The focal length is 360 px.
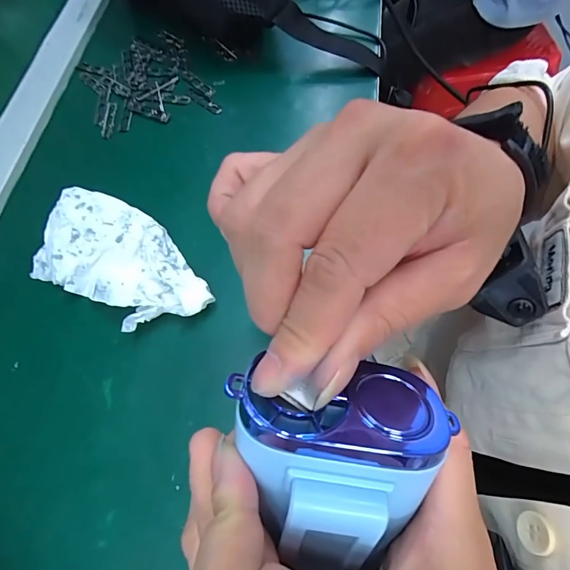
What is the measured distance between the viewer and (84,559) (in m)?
0.195

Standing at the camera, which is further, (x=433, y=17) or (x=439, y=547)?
(x=433, y=17)

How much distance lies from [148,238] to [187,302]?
6.1 centimetres

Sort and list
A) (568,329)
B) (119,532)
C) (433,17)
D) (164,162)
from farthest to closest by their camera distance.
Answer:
(433,17), (164,162), (119,532), (568,329)

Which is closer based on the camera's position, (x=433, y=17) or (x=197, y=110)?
(x=197, y=110)

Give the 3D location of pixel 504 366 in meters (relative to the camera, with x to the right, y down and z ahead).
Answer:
(0.111, 0.041, 0.183)

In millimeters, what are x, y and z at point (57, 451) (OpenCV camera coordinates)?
(-137, 100, 218)

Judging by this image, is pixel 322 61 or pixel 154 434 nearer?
pixel 154 434

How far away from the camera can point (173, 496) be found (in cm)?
20.4

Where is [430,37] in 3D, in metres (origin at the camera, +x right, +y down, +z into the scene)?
(0.246, -0.418, 0.607)

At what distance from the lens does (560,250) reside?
0.573 feet

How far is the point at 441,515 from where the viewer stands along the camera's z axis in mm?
115

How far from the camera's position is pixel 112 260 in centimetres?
25.5

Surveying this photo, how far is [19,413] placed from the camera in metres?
0.228

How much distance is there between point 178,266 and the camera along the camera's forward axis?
253 millimetres

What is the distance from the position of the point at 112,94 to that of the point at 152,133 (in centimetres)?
6.5

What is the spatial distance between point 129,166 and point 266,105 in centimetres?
13.2

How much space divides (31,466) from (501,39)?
0.915 meters

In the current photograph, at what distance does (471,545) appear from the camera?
0.372 ft

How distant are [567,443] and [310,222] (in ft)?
0.499

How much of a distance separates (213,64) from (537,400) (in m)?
0.368

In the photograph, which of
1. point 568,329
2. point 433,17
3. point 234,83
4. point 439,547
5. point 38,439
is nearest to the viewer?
point 439,547

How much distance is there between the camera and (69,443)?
8.63 inches
